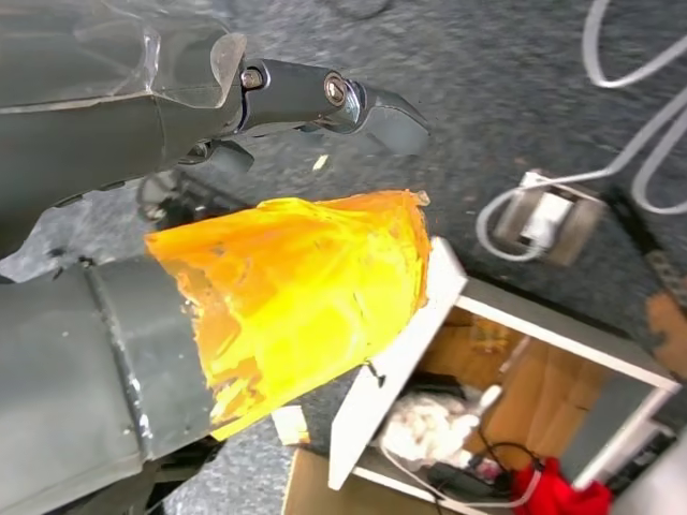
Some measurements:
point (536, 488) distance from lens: 77.1 centimetres
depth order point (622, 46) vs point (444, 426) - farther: point (444, 426)
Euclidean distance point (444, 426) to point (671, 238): 42.1 centimetres
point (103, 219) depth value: 77.7 centimetres
